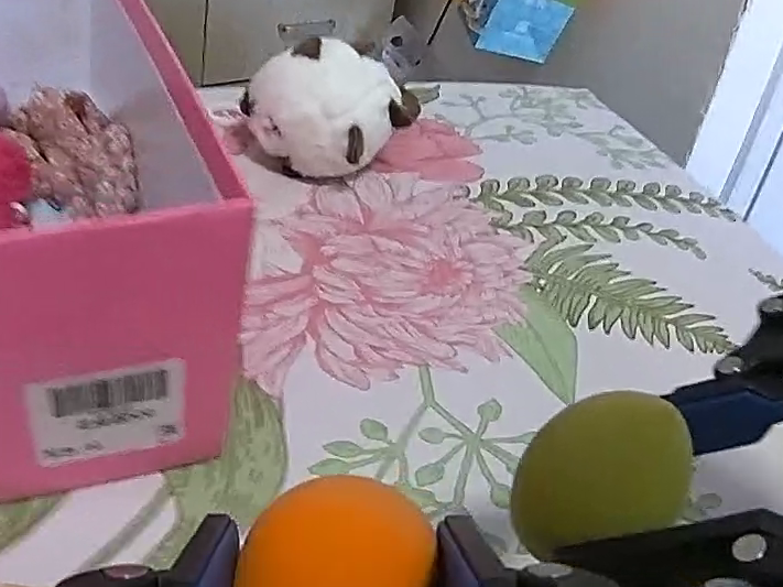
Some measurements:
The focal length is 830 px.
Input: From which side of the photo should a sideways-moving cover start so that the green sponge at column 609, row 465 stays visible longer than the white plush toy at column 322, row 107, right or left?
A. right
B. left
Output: B
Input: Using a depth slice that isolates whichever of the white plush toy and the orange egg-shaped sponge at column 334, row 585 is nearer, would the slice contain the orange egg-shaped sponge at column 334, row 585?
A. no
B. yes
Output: B
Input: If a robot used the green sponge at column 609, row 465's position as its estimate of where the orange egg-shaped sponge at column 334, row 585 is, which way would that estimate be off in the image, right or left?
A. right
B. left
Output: A
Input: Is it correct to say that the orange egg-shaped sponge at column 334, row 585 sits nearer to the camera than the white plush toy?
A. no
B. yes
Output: B
